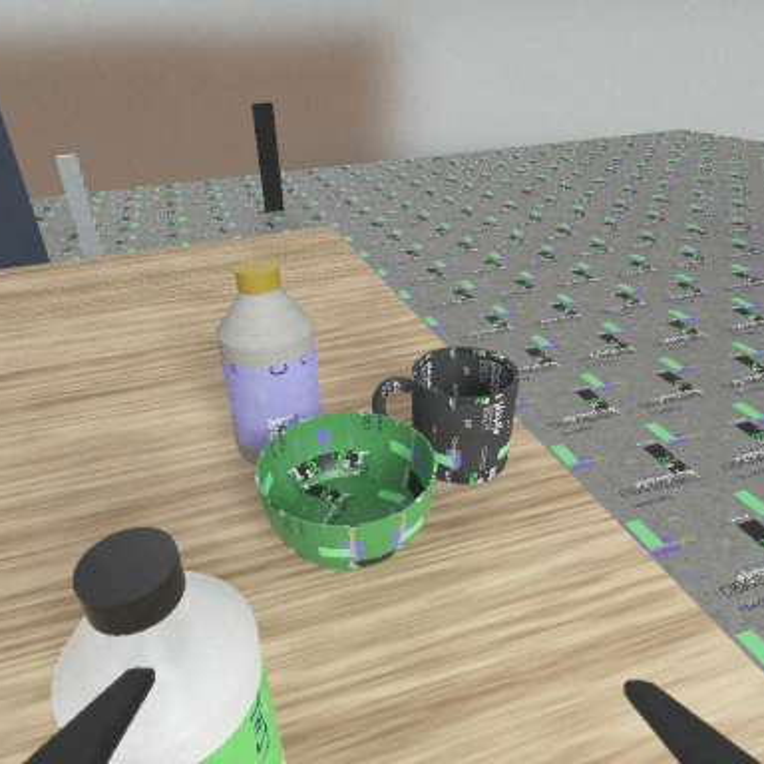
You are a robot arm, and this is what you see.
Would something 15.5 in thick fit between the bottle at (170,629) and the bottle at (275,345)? No.
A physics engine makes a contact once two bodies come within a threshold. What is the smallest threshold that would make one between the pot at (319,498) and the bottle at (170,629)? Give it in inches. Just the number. 3.1
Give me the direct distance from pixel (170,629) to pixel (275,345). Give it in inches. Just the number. 9.0
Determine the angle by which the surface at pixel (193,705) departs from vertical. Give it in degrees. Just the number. 36
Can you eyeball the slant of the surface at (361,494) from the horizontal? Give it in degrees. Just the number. 0
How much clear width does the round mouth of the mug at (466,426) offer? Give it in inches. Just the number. 2.6
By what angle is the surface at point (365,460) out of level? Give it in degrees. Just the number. 65
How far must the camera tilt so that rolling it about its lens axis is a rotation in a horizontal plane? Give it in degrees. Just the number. 59
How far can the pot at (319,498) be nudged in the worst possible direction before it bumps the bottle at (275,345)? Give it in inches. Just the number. 0.7
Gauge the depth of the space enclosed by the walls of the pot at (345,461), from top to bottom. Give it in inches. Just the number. 1.8
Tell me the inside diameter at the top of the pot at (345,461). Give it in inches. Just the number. 4.2
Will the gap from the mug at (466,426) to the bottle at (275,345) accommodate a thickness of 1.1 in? Yes.
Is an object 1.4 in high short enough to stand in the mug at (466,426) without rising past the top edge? Yes.
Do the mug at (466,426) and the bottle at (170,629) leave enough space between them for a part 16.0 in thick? No.
